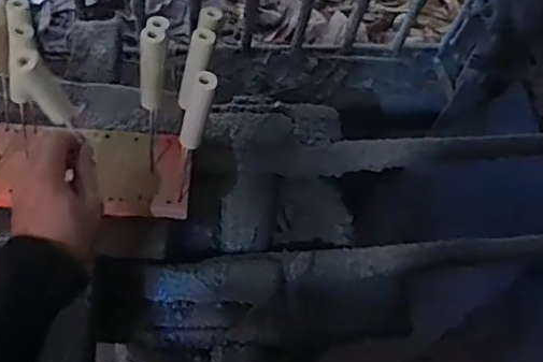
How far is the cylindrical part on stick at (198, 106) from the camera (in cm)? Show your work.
Edges: (208, 70), (186, 151)
True size ≈ 6.7 cm
Apparent size = √((208 − 186)² + (151 − 70)²) = 84 px
Focal length ≈ 630 px
Distance from the camera = focal length × true size ÷ apparent size = 630 × 6.7 ÷ 84 = 50.2 cm
